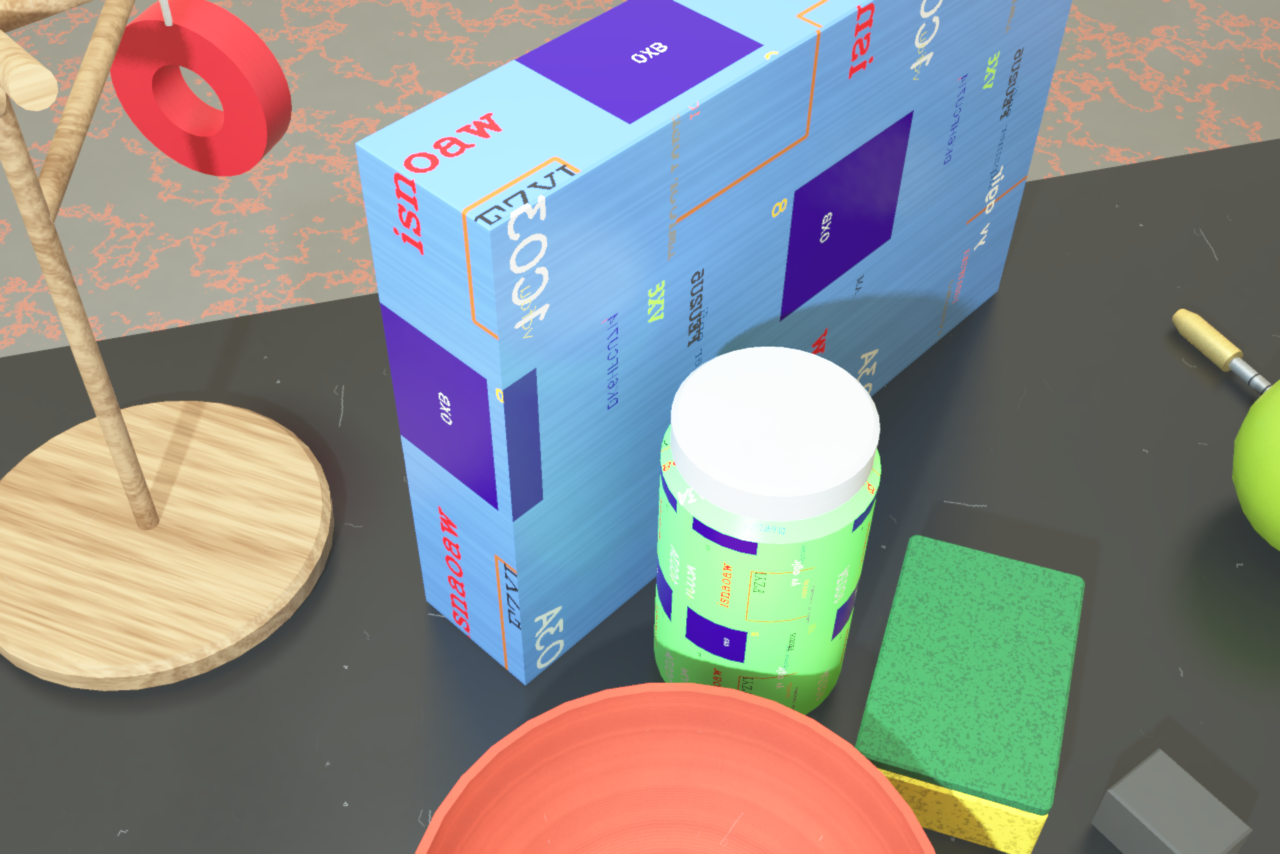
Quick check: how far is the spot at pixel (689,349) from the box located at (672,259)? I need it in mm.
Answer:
45 millimetres
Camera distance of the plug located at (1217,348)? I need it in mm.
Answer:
621 millimetres
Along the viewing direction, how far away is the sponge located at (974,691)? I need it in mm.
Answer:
467 millimetres
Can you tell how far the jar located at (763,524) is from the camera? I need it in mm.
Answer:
417 millimetres
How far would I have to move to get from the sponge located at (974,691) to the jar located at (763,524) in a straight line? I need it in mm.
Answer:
107 millimetres
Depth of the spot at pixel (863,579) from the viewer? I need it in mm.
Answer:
542 millimetres
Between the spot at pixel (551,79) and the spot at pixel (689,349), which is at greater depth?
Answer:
the spot at pixel (689,349)
